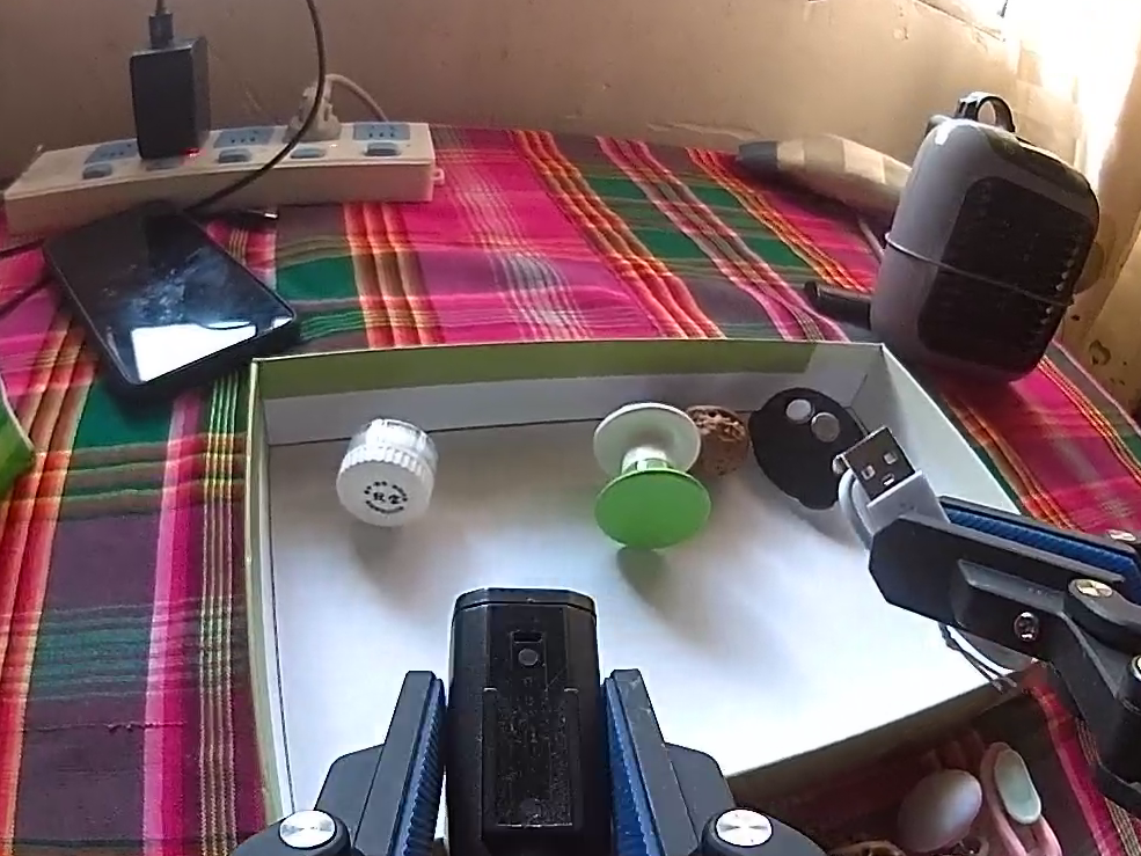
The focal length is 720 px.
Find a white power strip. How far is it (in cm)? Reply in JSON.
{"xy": [377, 159], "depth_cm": 34.5}
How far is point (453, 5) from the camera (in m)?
0.422
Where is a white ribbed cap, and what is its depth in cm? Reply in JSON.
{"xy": [389, 468], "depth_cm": 18.9}
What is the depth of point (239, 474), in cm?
21.4
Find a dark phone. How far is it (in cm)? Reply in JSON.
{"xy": [170, 311], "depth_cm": 25.6}
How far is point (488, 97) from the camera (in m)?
0.482
